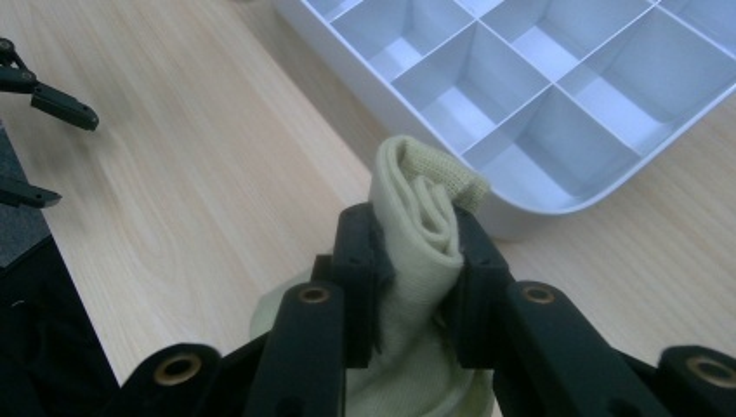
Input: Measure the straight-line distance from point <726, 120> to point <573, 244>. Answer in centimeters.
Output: 13.3 cm.
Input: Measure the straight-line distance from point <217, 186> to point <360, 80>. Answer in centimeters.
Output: 13.4 cm.
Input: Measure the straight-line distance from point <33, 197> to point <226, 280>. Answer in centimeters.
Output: 13.5 cm.
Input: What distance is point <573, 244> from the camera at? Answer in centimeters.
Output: 23.9 cm.
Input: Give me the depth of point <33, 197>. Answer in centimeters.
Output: 24.5 cm.
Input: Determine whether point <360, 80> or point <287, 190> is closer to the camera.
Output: Point <360, 80>.
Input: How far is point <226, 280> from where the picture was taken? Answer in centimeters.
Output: 26.1 cm.
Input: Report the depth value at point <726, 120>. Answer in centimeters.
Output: 24.8 cm.
